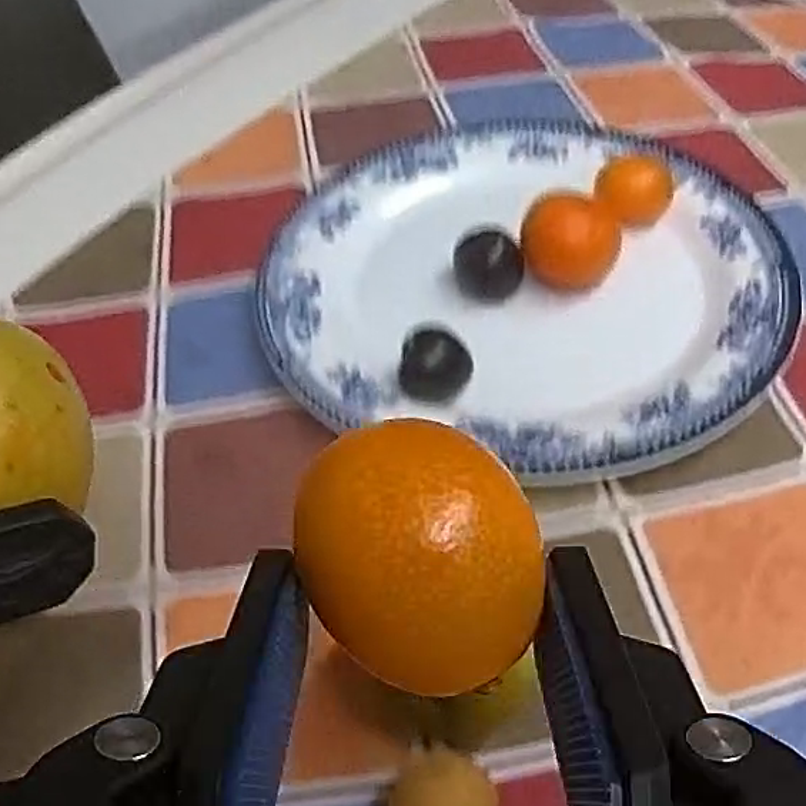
camera-relative depth of the orange seen at (x=418, y=542) versus the blue-rimmed plate seen at (x=624, y=375): closer or farther?
closer
In image coordinates, must the orange seen at (x=418, y=542) move up or down to reach the blue-rimmed plate seen at (x=624, y=375)?
up
Is the orange seen at (x=418, y=542) narrower than a width of 2 centimeters? Reply YES or NO.
NO
